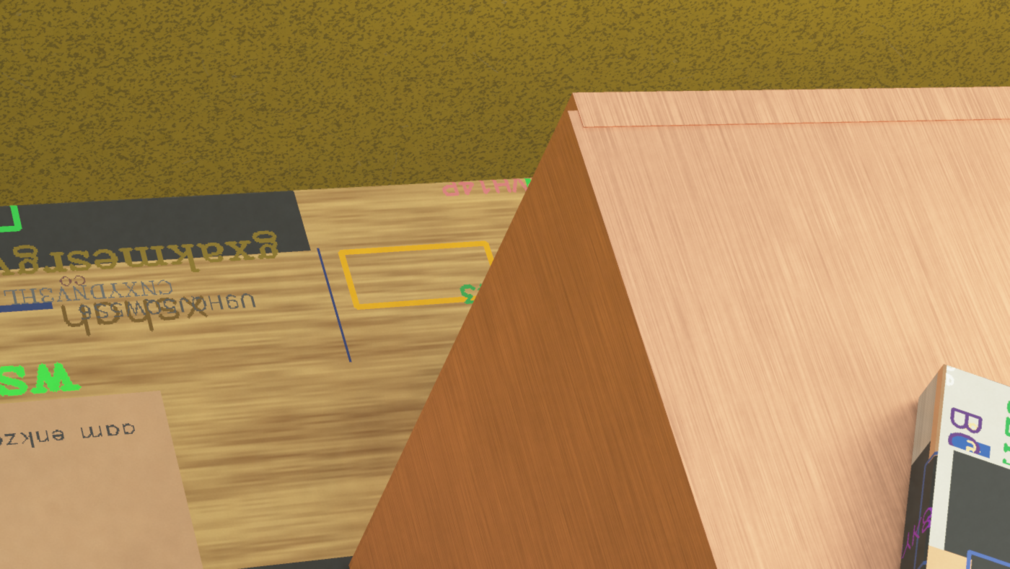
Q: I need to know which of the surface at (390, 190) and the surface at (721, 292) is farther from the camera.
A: the surface at (390, 190)
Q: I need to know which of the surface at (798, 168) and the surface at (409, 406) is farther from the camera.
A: the surface at (409, 406)
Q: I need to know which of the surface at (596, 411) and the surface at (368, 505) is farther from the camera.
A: the surface at (368, 505)
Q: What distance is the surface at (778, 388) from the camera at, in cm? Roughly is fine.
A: ~78 cm
